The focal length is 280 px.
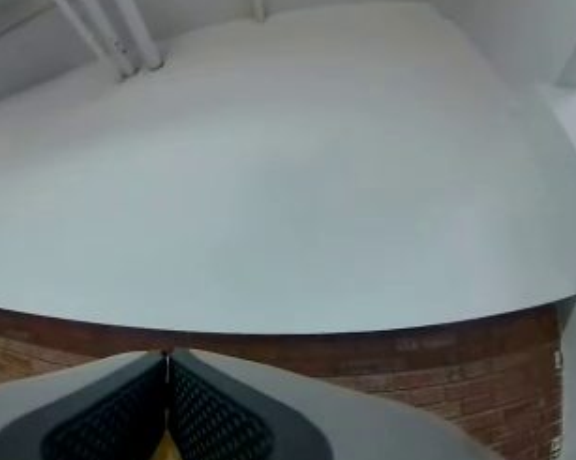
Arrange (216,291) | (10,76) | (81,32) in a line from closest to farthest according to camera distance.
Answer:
(216,291), (81,32), (10,76)

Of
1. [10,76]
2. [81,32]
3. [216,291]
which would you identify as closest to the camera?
[216,291]

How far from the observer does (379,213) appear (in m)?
0.979

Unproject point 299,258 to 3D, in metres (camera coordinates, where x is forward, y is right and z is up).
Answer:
(0.919, 0.036, -0.087)

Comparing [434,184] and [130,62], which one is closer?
[434,184]

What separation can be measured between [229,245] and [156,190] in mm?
378

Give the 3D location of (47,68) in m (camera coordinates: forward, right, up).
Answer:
(1.298, -1.563, 1.166)

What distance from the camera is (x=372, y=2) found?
1.473 m

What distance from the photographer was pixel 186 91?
1.209 m

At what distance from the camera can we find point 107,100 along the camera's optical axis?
1.216 metres

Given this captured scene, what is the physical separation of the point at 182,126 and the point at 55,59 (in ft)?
4.184

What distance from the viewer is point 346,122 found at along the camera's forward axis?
111.5cm

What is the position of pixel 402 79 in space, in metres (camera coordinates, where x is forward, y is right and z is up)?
(1.211, 0.534, 0.628)

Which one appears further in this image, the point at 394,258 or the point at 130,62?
the point at 130,62

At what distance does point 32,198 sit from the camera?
98.6cm

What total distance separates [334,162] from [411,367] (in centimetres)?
72.6

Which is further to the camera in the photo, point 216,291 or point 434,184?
point 434,184

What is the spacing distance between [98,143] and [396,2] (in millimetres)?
1869

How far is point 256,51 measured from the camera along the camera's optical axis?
130.3 centimetres

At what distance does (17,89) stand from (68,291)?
1863mm

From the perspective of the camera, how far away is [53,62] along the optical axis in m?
1.284

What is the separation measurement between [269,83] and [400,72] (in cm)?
59.2

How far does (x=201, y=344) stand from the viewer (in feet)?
3.034
